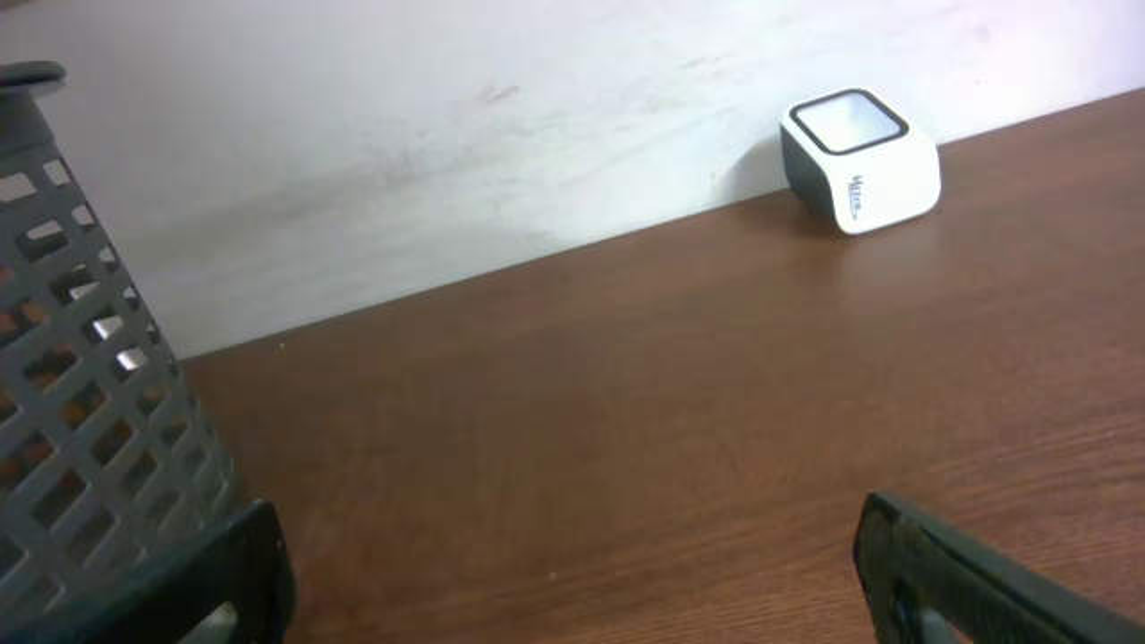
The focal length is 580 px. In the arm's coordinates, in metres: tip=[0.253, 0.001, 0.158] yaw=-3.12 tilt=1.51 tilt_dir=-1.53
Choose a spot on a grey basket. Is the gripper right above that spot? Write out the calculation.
Grey basket: at (117, 467)
Going straight down, the gripper lands: below the picture
Error right in the picture ≈ -0.247 m
Error up in the picture ≈ 0.141 m
Picture right, in the arm's axes = (cos(yaw), sin(yaw)) = (cos(-3.12), sin(-3.12)) = (-1.000, -0.022)
Picture up, in the arm's axes = (-sin(yaw), cos(yaw)) = (0.022, -1.000)
Move = error right × picture right + error up × picture up = -0.247 × (-1.000, -0.022) + 0.141 × (0.022, -1.000) = (0.250, -0.136) m
New position = tip + move = (0.253, 0.001) + (0.250, -0.136) = (0.503, -0.135) m
Length of the move = √(0.250² + (-0.136)²) = 0.285 m
Lined up (within 0.02 m)? 0.285 ≥ 0.02, so no
